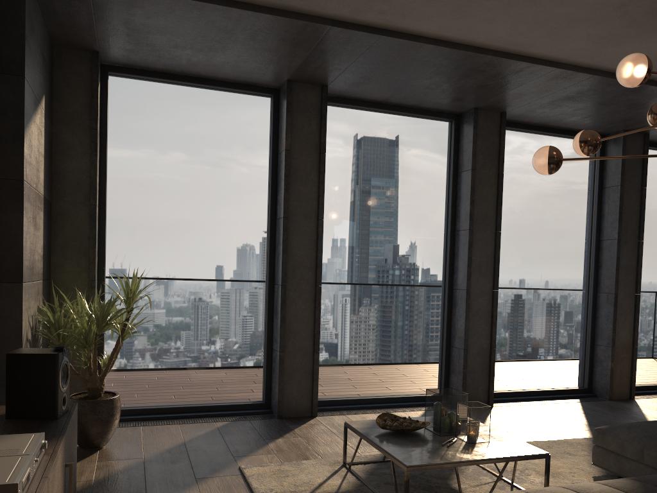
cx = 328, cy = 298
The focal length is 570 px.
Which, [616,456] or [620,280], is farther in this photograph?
[620,280]

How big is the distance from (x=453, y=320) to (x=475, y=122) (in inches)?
78.5

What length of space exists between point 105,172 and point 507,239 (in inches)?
161

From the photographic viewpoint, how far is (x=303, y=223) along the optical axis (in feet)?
16.8

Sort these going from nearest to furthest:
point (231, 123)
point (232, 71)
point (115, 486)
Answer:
point (115, 486) < point (232, 71) < point (231, 123)

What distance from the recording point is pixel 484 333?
581 cm

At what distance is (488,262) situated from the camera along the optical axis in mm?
5782

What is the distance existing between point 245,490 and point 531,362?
13.3 feet

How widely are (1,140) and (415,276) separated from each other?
3832mm

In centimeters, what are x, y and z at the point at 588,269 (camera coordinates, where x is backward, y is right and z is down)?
(-654, 300, -34)

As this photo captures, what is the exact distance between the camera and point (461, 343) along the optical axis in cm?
574

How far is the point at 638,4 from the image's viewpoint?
11.6 ft

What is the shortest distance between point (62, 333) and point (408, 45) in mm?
3220

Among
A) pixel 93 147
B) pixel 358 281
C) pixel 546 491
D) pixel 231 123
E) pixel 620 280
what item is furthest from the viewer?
pixel 620 280

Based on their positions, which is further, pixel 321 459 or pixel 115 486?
pixel 321 459

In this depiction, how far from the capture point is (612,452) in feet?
12.3

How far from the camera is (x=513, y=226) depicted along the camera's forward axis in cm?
618

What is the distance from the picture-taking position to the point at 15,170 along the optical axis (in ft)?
10.8

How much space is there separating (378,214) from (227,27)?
233 centimetres

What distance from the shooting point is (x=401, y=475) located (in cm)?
370

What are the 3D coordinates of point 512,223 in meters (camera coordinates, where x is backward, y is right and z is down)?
(-6.17, 2.01, -0.81)

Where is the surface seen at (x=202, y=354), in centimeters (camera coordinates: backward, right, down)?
(-514, -114, 51)

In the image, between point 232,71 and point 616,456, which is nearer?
point 616,456
